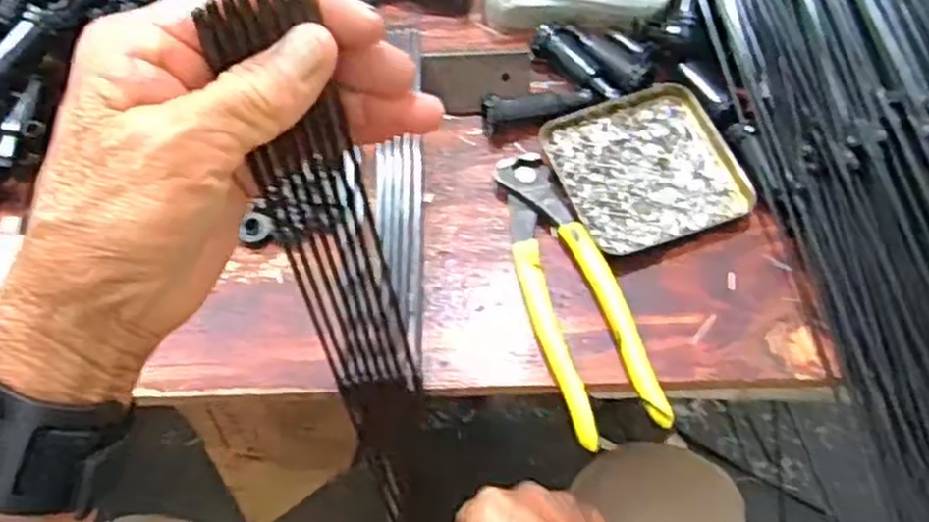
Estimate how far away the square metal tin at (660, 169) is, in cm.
45.6
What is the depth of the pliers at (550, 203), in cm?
41.8
